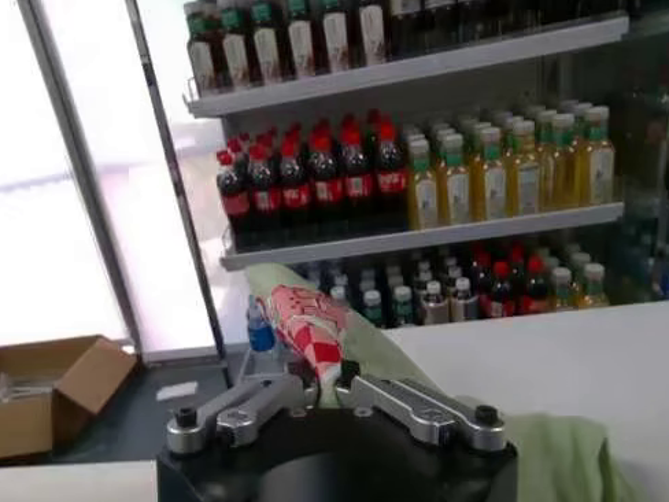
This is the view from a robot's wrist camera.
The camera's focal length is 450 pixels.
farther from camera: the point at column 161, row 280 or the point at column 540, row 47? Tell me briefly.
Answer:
The point at column 161, row 280 is the farther one.
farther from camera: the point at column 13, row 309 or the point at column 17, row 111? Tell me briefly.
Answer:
The point at column 13, row 309 is the farther one.
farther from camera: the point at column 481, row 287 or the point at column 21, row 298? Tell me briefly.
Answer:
The point at column 21, row 298 is the farther one.
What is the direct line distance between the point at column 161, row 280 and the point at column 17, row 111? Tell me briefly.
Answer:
2.7 feet or so.
